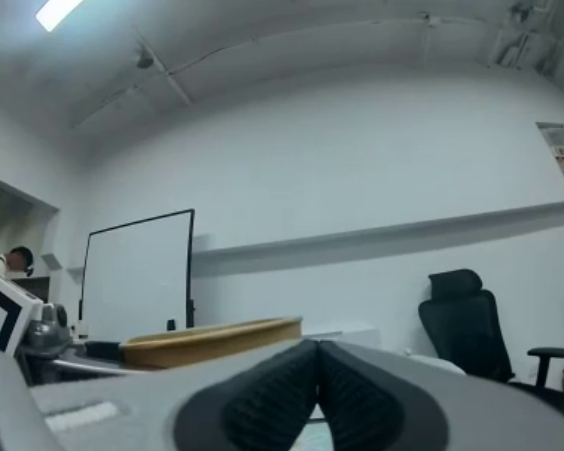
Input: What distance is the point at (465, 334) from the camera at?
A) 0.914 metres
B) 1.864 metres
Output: A)
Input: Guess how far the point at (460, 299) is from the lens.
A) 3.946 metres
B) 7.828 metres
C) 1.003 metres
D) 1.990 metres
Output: C)
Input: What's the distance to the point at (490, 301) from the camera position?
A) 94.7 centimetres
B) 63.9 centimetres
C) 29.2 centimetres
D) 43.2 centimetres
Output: A)
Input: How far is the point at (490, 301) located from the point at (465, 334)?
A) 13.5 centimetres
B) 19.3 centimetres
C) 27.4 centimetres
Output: C)
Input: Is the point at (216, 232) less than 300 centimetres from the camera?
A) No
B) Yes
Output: B)
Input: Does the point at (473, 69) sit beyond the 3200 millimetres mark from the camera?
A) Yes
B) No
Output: B)
